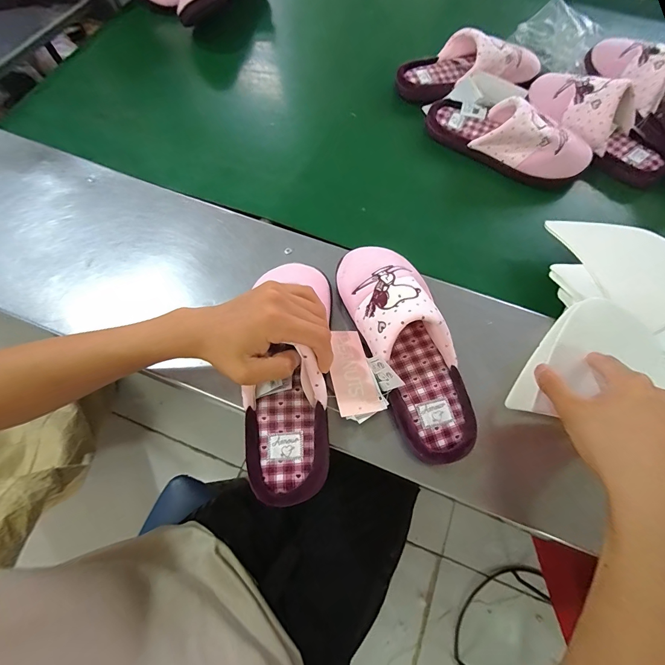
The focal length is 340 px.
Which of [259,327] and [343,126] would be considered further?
[343,126]

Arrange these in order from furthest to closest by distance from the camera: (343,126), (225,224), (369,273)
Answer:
(343,126) > (225,224) > (369,273)

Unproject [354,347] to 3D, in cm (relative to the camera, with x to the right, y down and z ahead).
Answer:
(2.5, 1.7, 37.9)

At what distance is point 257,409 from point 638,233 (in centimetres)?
51.8

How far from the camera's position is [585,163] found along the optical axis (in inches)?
19.51

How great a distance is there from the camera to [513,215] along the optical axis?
509 mm

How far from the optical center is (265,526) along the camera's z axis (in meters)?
0.473

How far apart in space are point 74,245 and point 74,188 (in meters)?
0.098

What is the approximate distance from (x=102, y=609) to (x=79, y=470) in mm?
547

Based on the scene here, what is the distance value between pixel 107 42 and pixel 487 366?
0.932 m

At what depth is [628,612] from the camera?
21.8 centimetres

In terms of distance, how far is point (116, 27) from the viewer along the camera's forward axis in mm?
694

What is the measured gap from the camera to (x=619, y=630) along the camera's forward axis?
21.9 cm

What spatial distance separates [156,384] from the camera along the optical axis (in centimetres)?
108.7

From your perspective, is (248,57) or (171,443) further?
(171,443)

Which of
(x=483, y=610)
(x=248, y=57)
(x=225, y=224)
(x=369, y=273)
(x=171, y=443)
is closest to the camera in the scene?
(x=369, y=273)

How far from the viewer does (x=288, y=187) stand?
1.709 ft

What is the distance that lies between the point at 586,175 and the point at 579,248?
0.187 metres

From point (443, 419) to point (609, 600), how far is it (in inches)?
6.56

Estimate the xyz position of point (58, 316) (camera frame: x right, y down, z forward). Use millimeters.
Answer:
(-329, -19, 420)

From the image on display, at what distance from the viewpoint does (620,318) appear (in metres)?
0.376

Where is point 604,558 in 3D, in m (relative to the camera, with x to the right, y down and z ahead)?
(0.193, 0.159, 0.239)
